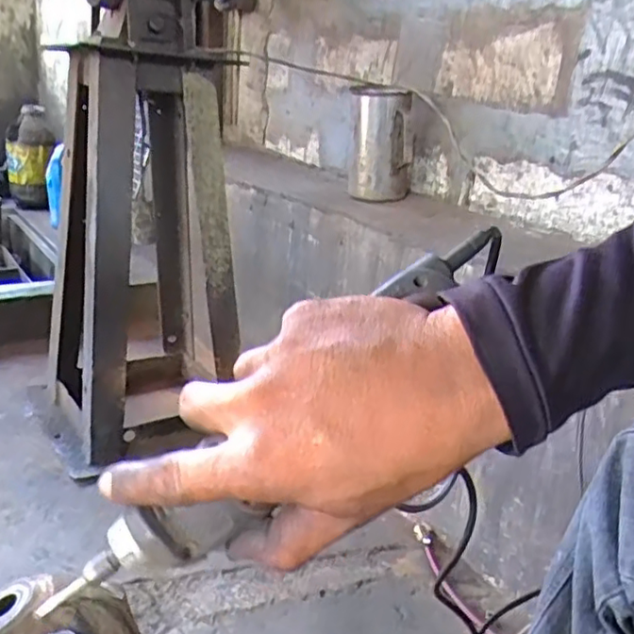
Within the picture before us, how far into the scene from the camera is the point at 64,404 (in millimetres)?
1471

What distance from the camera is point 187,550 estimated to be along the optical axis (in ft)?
0.922

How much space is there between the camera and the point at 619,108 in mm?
923

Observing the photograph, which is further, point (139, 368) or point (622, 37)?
point (139, 368)

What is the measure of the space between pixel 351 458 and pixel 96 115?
1.051m

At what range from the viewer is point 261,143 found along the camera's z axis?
188.8 cm

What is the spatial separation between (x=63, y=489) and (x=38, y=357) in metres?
0.638

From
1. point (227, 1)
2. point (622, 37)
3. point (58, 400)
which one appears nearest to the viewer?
point (622, 37)

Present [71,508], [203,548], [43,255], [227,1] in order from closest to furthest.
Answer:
1. [203,548]
2. [71,508]
3. [227,1]
4. [43,255]

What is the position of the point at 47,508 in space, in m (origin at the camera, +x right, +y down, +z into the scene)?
(-0.483, 0.343, 1.143)

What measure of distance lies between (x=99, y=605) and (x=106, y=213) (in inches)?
38.57

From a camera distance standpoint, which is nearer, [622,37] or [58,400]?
[622,37]

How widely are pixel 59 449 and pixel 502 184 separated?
3.363ft

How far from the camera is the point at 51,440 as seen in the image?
1356 millimetres

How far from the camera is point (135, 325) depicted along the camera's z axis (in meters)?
1.874

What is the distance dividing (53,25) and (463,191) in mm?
1945

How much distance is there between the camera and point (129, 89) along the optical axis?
114.0cm

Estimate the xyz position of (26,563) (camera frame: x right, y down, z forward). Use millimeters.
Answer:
(-454, 386, 998)

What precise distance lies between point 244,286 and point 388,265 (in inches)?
17.64

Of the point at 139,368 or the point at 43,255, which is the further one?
the point at 43,255

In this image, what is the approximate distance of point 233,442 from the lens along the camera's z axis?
0.250 meters

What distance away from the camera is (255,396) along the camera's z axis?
249 mm

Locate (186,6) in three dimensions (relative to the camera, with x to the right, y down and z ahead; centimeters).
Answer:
(-23.8, -56.7, 116.1)
